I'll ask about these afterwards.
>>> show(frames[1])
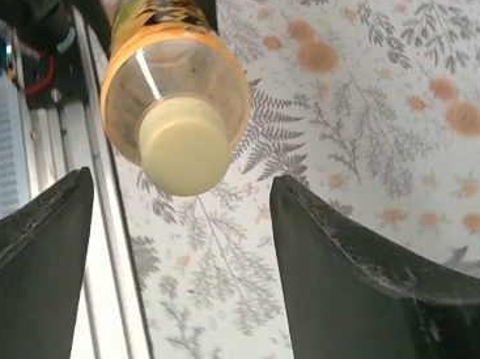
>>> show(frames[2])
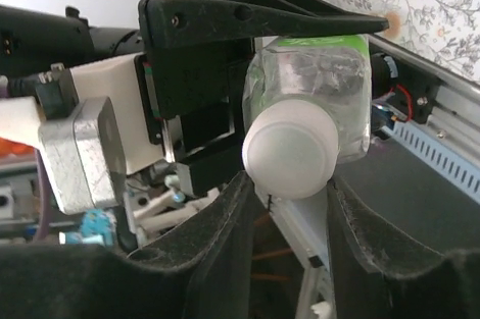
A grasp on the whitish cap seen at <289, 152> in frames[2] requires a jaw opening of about 1.2 inches.
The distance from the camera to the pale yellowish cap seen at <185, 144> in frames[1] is 6.5 inches.
